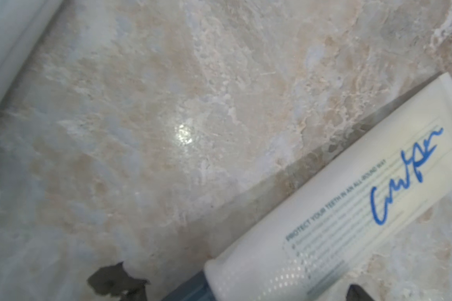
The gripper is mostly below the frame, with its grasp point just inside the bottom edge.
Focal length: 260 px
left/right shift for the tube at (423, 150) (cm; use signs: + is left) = -8
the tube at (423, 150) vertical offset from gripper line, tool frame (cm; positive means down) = -3
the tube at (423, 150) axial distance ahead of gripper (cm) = 5
